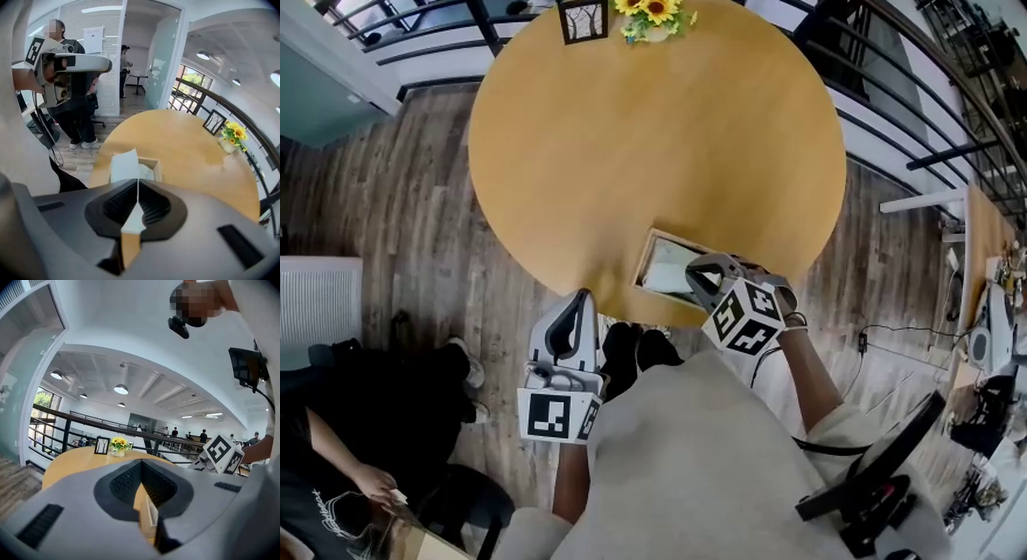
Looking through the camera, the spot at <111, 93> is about 1358 mm away.
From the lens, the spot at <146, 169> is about 185 mm away.
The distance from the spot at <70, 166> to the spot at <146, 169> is 1217 mm.
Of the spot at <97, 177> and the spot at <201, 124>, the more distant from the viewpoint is the spot at <201, 124>.
